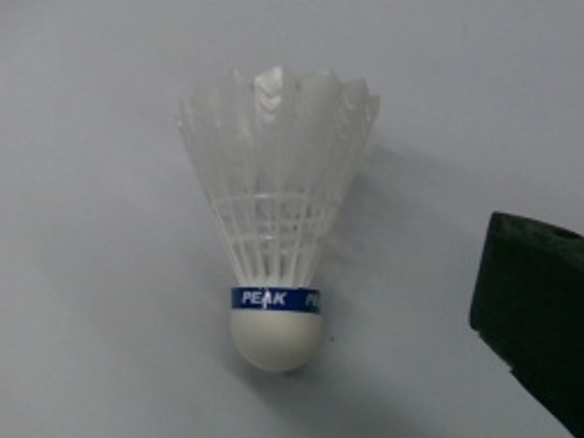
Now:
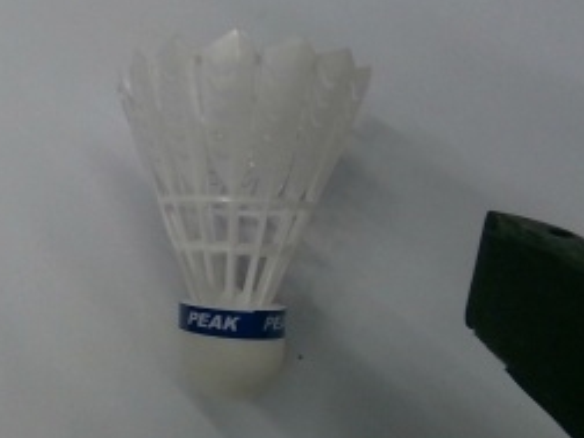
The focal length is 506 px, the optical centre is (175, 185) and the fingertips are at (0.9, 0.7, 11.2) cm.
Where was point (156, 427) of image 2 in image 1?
[211, 403]
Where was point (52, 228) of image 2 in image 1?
[107, 240]
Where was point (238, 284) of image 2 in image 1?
[282, 269]
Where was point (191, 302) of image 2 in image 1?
[243, 285]
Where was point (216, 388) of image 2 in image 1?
[266, 356]
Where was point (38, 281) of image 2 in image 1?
[97, 285]
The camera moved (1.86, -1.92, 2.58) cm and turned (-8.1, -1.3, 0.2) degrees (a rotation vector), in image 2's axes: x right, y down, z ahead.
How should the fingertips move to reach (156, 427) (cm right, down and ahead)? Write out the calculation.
In image 1: (211, 403)
Lens distortion: small
Corrected for the turn = (211, 403) rotated by (8.1, 1.3, -0.2) degrees = (221, 323)
Parallax in y = 323 - 427 = -104 px
Pixels from centre = 323 - 185 = 138 px
Depth = (focal length · move down - pixels from centre · move ahead) / parallax = (506 · (-1.92) - 138 · 2.58) / (-104) = (-971.52 - 356.04) / (-104) = -1327.56 / (-104) = 12.8 cm
Right of the camera = (x - centre x) · depth / focal length = (156 - 175) · 12.8 / 506 = -0.5 cm
Down from the camera = (y - centre y) · depth / focal length = (427 - 185) · 12.8 / 506 = 6.1 cm
From the fingertips = (right, down, depth) - fingertips = (-0.5, 6.1, 12.8) - (0.9, 0.7, 11.2) = (-1.4, 5.4, 1.6) cm
Would the fingertips close on that exact spot? no
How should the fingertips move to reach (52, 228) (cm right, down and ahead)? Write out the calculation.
In image 1: (107, 240)
Lens distortion: small
Corrected for the turn = (107, 240) rotated by (8.1, 1.3, -0.2) degrees = (119, 168)
Parallax in x = 119 - 52 = 67 px
Pixels from centre = 119 - 175 = -56 px
Depth = (focal length · move right - pixels from centre · move ahead) / parallax = (506 · 1.86 - (-56) · 2.58) / 67 = (941.16 - (-144.48)) / 67 = 1085.64 / 67 = 16.2 cm
Right of the camera = (x - centre x) · depth / focal length = (52 - 175) · 16.2 / 506 = -3.9 cm
Down from the camera = (y - centre y) · depth / focal length = (228 - 185) · 16.2 / 506 = 1.4 cm
From the fingertips = (right, down, depth) - fingertips = (-3.9, 1.4, 16.2) - (0.9, 0.7, 11.2) = (-4.8, 0.7, 5.0) cm
Would the fingertips close on that exact spot? no
